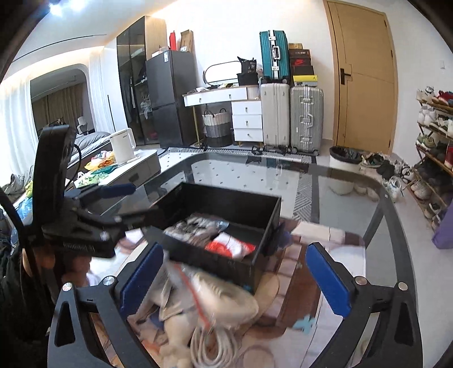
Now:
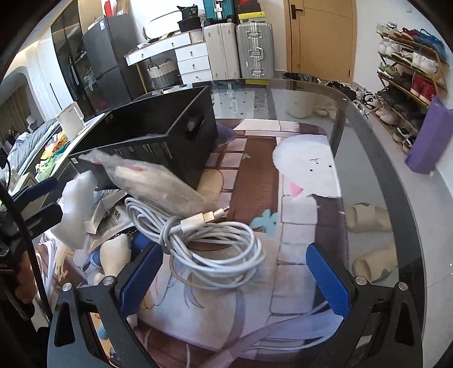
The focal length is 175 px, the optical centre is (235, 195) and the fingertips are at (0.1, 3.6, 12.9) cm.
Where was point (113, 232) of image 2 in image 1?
[182, 306]
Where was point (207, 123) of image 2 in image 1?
[274, 231]
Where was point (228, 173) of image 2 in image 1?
[283, 279]
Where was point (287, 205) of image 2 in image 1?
[322, 313]
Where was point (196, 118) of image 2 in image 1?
[270, 235]
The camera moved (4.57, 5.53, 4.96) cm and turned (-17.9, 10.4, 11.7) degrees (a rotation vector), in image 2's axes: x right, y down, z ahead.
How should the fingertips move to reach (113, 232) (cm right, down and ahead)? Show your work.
Same point in image 1: (182, 306)
Lens distortion: too large to triangulate
Depth ≈ 13.9 cm
Right of the camera ≈ -12.2 cm
Down from the camera ≈ 3.6 cm
Offset = (right, down, depth) − fingertips = (-12.2, 3.6, 13.9) − (0.1, 3.6, 12.9) = (-12.3, 0.0, 1.0) cm
Is that point where the fingertips would close? no
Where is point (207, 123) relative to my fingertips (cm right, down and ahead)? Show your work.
Same point in image 1: (274, 231)
Lens distortion: too large to triangulate
Depth ≈ 18.8 cm
Right of the camera ≈ -3.3 cm
Down from the camera ≈ -8.4 cm
Offset = (right, down, depth) − fingertips = (-3.3, -8.4, 18.8) − (0.1, 3.6, 12.9) = (-3.4, -12.0, 5.9) cm
Is that point where the fingertips would close? no
